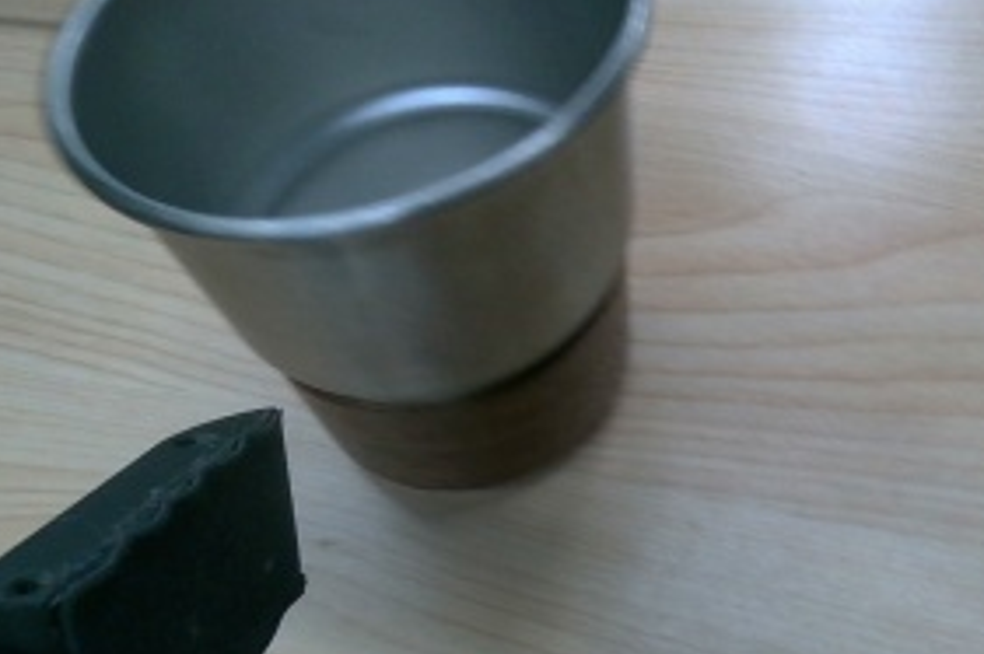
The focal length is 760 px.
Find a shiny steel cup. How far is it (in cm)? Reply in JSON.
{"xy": [348, 120], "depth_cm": 14.7}
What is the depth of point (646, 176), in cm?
19.8
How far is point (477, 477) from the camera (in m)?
0.15
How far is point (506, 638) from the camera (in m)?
0.14
